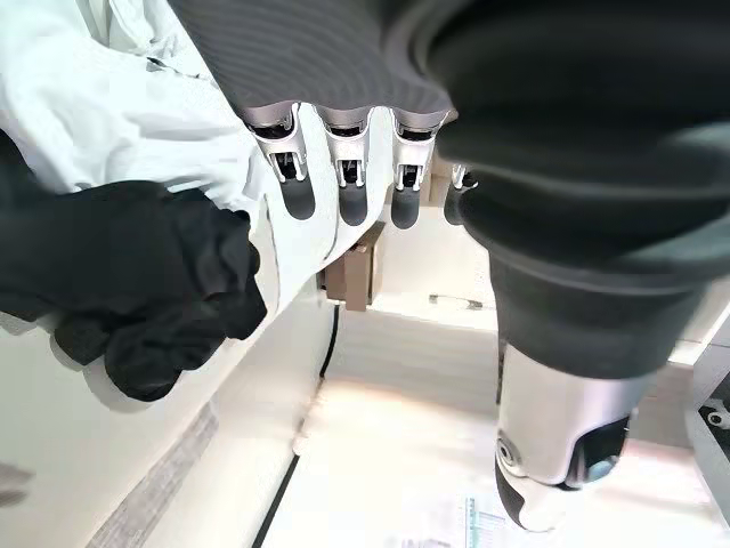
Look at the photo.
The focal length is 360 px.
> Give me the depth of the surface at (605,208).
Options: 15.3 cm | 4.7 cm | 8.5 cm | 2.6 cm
4.7 cm
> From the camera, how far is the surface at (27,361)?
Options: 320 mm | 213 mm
320 mm
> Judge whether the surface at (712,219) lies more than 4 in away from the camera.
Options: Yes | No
No
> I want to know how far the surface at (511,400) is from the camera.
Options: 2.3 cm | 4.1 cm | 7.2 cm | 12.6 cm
7.2 cm
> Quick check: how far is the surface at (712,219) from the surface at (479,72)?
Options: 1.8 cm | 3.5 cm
3.5 cm
